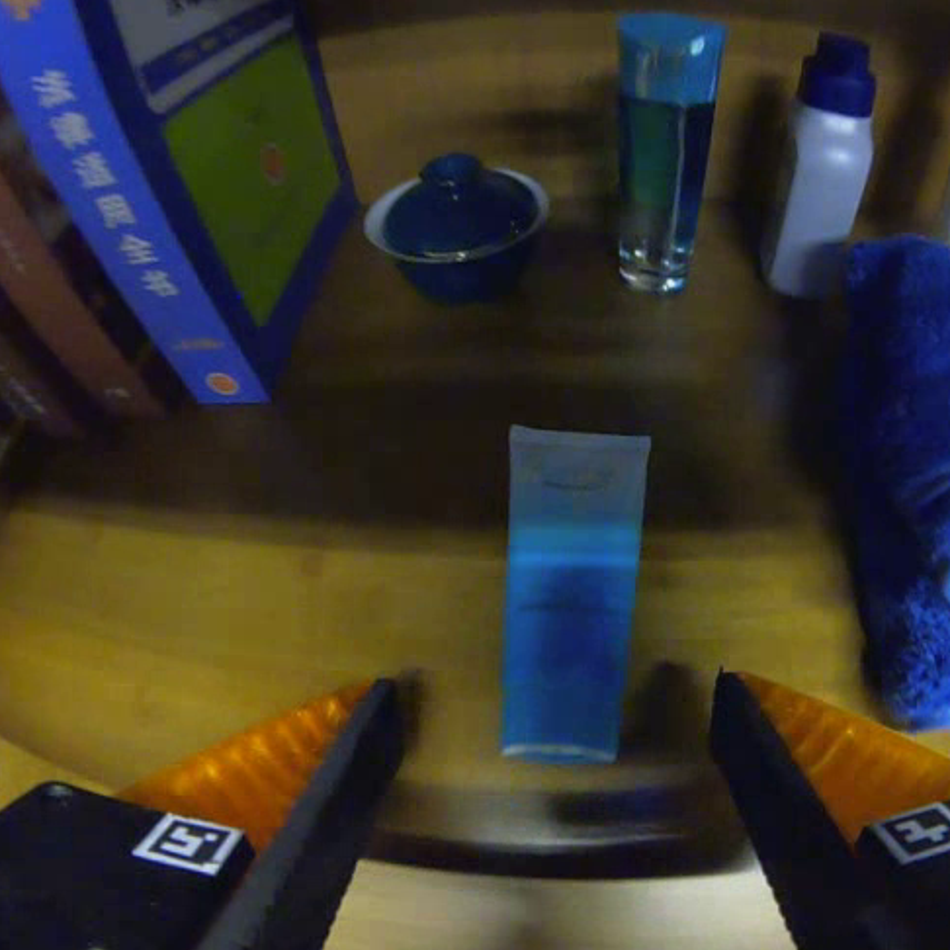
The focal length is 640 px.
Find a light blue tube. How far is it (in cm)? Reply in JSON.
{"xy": [571, 470], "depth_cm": 20.9}
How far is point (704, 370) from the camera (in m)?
0.25
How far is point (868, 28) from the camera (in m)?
0.22
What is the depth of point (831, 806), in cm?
7.9
